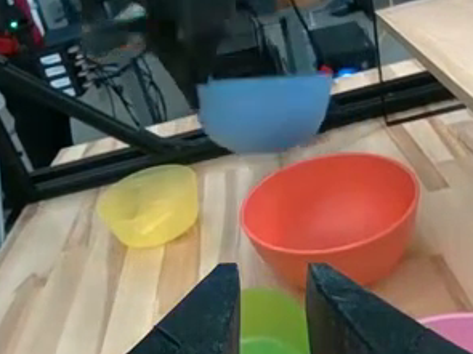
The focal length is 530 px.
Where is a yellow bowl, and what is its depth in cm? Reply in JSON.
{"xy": [148, 205], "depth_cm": 62.8}
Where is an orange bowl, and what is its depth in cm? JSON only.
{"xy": [329, 212], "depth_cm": 50.2}
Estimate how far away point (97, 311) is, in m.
0.509
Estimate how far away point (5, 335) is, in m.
0.512
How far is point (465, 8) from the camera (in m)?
0.524
